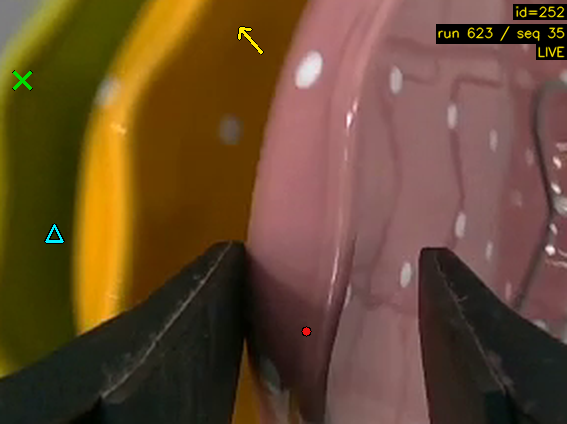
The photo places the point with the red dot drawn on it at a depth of 13.1 cm.
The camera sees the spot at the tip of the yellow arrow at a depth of 16.9 cm.
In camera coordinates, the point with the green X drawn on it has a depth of 16.7 cm.
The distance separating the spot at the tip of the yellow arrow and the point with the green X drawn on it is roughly 4.7 cm.
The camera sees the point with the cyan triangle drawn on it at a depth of 17.5 cm.
